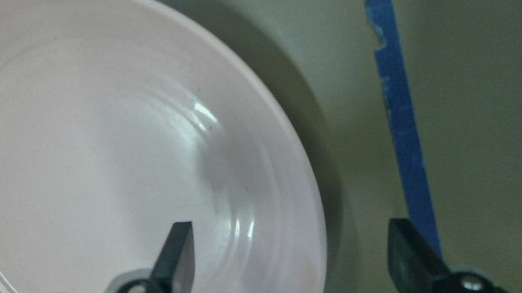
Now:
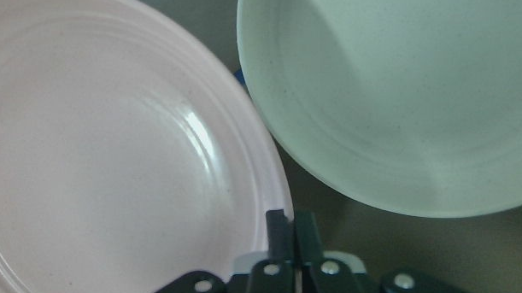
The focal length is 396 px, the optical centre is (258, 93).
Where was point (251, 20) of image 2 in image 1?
out of view
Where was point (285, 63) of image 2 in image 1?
out of view
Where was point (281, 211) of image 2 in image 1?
on the gripper
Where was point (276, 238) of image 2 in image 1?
on the gripper
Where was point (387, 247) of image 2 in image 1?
out of view
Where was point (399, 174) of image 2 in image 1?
out of view
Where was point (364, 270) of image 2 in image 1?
on the gripper
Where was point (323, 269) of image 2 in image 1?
on the gripper
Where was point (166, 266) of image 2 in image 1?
out of view
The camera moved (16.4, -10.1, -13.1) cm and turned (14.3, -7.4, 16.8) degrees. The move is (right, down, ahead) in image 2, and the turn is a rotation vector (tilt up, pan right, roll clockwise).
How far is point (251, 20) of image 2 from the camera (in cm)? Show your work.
Same point in image 1: out of view, so can't triangulate
Estimated depth ≈ 22.2 cm
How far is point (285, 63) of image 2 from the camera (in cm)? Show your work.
Same point in image 1: out of view, so can't triangulate
Estimated depth ≈ 23.0 cm
